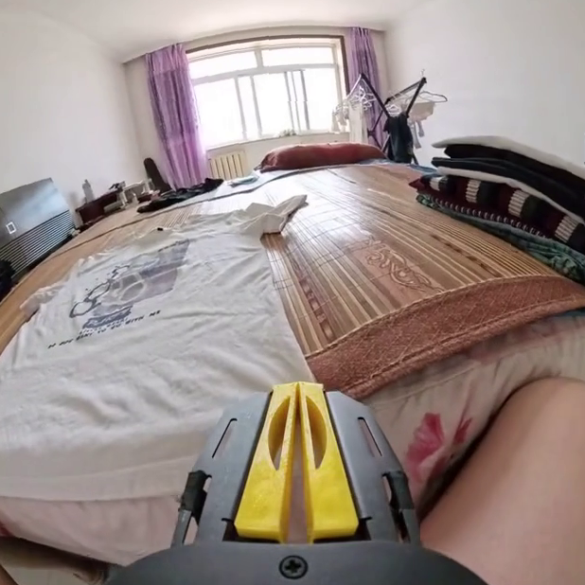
### Work out which of the spot at pixel x=289, y=128 and the spot at pixel x=171, y=415 is closer to the camera.
spot at pixel x=171, y=415

### what is distance between the spot at pixel x=328, y=132 and the spot at pixel x=160, y=215
Use feet.
14.4

### Which of the two, the spot at pixel x=114, y=170 or the spot at pixel x=443, y=414, is further from the camera?
spot at pixel x=114, y=170

### Find the distance between the spot at pixel x=160, y=215 and the camera. Use feet.
3.7

